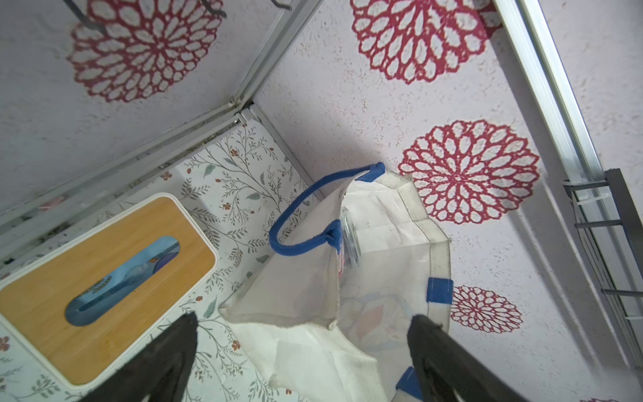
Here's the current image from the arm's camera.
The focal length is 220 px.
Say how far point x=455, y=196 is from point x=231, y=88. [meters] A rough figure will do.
0.48 m
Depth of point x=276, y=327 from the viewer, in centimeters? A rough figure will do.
25 cm
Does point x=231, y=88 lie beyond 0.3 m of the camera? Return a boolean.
True
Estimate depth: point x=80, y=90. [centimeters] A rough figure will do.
22 cm
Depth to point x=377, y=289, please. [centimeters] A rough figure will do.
42 cm
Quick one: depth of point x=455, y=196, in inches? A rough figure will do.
17 in
